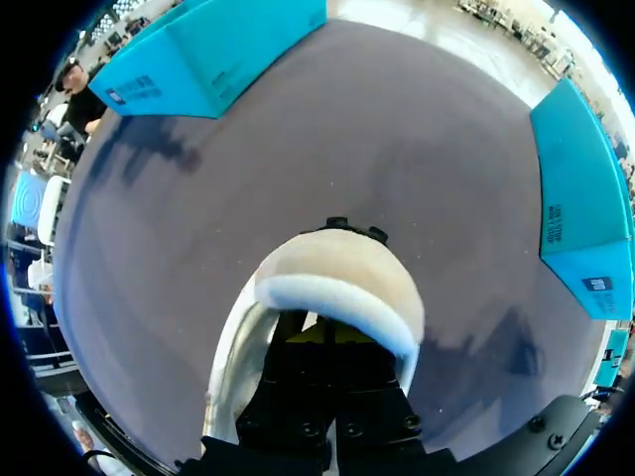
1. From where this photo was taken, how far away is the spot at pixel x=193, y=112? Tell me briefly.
Maybe 17.4 cm.
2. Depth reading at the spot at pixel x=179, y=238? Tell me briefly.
Approximately 16.1 cm.
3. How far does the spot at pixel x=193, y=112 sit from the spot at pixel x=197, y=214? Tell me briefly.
Straight line: 13.9 cm.
